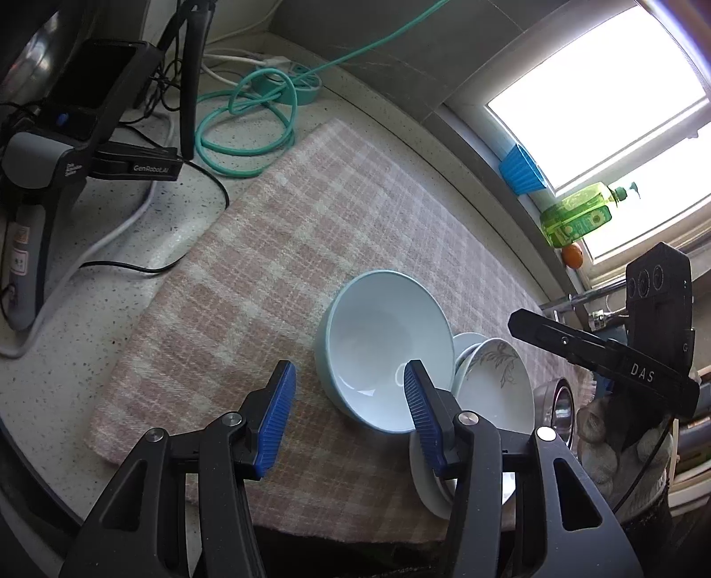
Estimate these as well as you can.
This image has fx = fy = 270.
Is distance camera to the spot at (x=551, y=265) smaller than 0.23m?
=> nope
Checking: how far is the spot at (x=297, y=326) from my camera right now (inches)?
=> Close to 8.1in.
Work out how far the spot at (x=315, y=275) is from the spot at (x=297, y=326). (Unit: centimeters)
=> Looks like 4.7cm.
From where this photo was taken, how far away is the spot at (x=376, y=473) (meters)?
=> Roughly 0.197m from the viewpoint.
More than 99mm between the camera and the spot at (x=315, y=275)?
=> yep
